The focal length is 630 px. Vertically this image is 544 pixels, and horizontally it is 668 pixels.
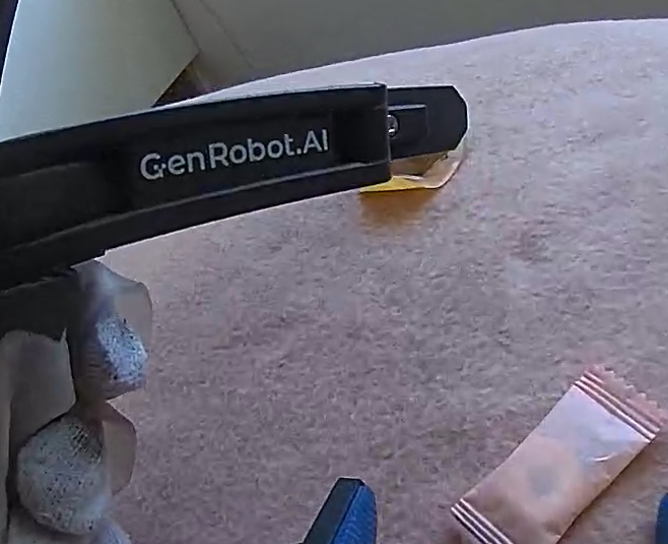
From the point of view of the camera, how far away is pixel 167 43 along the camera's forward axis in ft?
2.532

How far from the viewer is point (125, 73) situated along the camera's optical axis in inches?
28.25

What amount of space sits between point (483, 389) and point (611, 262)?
48 millimetres

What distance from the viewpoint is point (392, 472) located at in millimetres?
140

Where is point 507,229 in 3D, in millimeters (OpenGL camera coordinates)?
(49, 13, -175)

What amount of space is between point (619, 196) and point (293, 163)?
0.342 ft

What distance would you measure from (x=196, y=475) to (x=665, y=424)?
0.408 ft

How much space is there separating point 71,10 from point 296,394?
646mm

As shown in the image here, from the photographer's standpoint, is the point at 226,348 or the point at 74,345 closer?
the point at 74,345

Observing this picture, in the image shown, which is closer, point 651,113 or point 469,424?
point 469,424

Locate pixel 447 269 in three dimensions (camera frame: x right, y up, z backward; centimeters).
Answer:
(3.2, 0.1, -17.4)

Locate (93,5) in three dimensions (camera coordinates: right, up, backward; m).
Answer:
(-0.302, 0.310, -0.659)

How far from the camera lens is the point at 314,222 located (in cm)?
21.7

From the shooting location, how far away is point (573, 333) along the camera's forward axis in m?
0.142

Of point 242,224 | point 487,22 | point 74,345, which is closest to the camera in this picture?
point 74,345

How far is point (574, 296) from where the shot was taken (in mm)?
149

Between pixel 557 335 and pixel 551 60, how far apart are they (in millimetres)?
129

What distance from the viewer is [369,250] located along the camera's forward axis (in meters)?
0.195

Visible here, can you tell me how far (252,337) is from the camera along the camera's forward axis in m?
0.193

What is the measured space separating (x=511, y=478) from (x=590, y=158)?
107 millimetres

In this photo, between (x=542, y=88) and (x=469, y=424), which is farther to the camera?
(x=542, y=88)

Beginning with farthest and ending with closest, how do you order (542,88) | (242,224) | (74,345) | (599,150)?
1. (242,224)
2. (542,88)
3. (599,150)
4. (74,345)

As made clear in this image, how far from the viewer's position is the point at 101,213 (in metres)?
0.089
